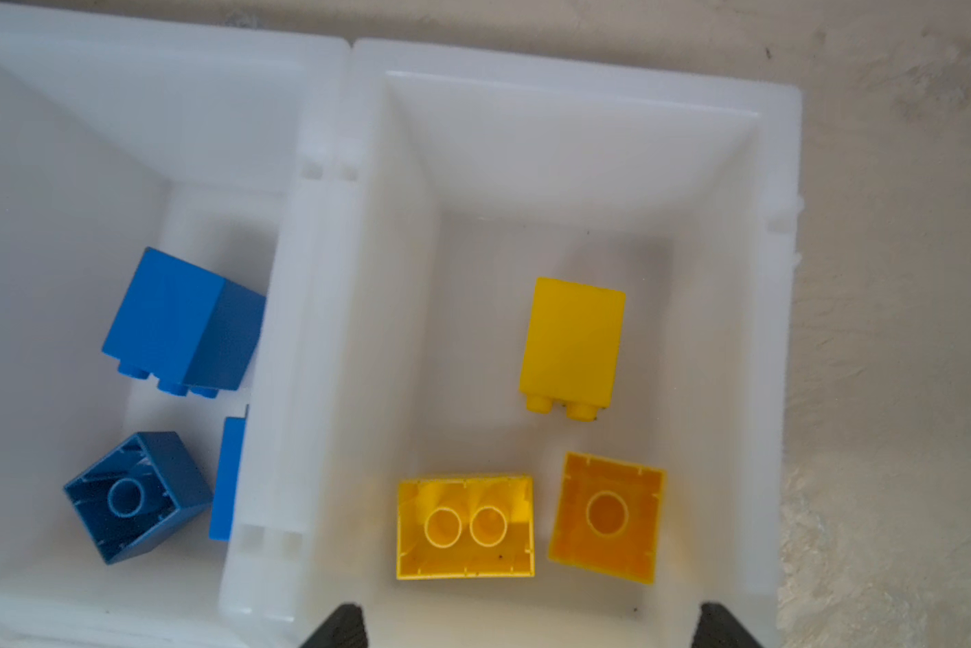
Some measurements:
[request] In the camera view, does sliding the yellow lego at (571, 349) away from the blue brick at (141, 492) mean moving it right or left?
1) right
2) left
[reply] 1
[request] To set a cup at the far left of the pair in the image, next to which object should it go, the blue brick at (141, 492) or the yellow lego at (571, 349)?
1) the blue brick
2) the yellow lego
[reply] 1
